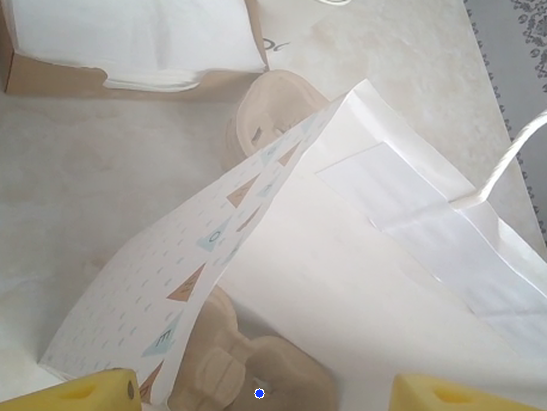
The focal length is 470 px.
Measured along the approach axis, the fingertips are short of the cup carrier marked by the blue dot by 22 cm.
